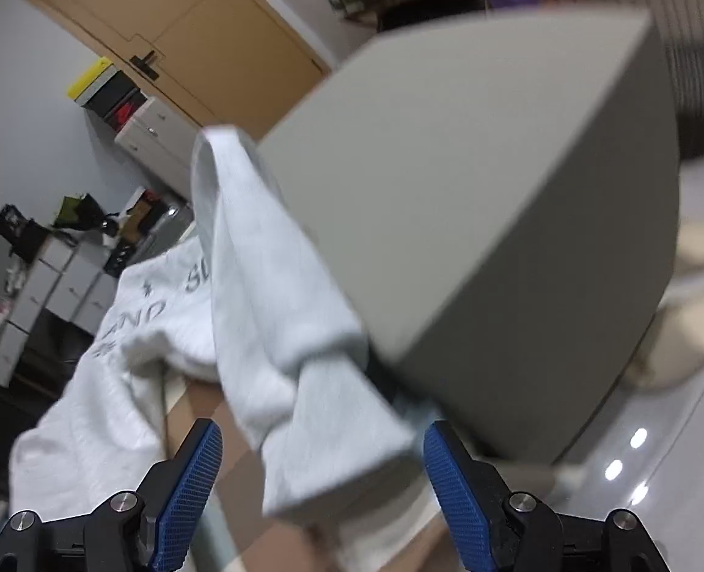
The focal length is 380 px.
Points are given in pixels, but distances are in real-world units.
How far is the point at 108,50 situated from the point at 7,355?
4.993 ft

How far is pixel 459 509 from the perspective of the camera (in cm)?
7.2

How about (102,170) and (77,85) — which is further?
(102,170)

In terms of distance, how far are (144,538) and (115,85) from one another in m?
1.657

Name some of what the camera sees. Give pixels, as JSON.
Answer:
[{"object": "tabletop", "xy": [496, 208]}]

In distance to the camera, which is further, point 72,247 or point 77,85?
point 72,247

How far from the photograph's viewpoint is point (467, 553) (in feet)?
0.210

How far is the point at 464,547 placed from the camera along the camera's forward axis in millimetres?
66

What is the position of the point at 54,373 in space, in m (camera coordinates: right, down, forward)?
(-1.612, 0.437, 1.527)

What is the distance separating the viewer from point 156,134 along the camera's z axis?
1236 mm

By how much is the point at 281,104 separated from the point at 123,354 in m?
1.791

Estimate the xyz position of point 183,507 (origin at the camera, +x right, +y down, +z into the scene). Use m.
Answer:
(-0.038, 0.049, 0.067)

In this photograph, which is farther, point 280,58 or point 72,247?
point 280,58

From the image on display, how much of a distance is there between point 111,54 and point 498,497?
80.14 inches

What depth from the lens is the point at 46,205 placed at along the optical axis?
1.381 m

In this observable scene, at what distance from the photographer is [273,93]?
5.700 ft

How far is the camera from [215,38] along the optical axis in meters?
1.477

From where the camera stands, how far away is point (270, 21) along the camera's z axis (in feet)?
5.085
